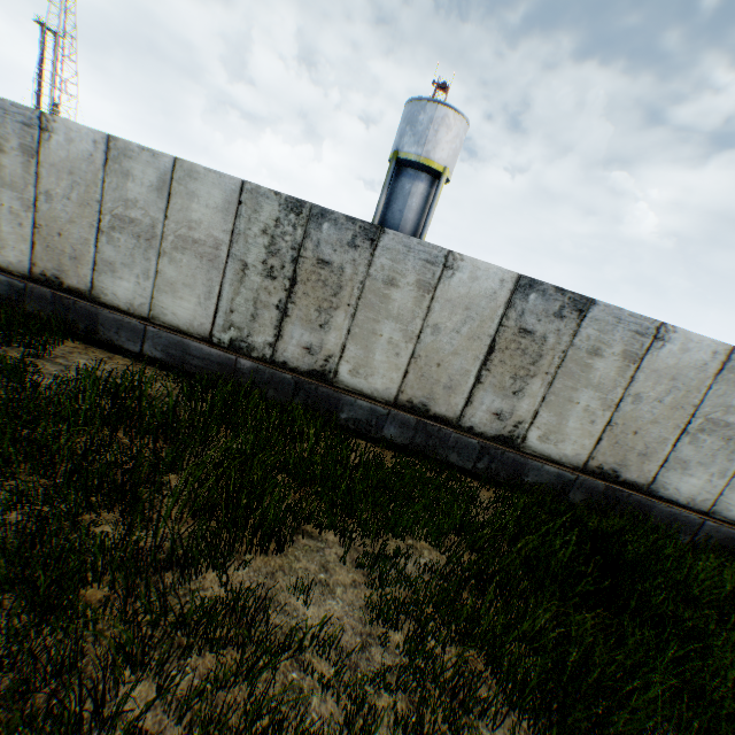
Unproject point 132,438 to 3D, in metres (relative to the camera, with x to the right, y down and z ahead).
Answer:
(-2.96, 0.89, 4.63)

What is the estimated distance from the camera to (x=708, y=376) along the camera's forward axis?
20.3 ft

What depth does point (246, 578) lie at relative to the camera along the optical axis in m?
3.59

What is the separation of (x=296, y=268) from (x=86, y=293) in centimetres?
414

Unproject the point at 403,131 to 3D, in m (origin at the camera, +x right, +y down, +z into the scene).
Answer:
(2.14, -13.96, 21.73)

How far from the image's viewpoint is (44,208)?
21.9ft

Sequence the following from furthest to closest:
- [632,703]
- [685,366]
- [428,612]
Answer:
[685,366]
[428,612]
[632,703]

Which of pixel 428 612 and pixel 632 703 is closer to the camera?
pixel 632 703

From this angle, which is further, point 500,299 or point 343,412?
point 343,412

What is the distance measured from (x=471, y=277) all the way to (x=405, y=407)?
101 inches

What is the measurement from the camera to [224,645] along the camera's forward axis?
265cm

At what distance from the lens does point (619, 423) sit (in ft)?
21.5

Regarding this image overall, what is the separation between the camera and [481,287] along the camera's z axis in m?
6.22

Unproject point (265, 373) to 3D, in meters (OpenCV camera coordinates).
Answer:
(-1.93, 0.12, 6.96)

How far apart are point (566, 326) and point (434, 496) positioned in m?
3.61

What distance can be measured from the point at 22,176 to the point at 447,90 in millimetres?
76872

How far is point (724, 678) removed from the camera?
366cm

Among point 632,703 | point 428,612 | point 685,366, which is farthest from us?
point 685,366

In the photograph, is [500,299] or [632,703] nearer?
[632,703]

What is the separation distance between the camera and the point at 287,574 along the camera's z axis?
149 inches

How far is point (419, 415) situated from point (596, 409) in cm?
311

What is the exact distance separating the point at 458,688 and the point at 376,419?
4.32m

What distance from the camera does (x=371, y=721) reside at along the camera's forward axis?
2676 mm
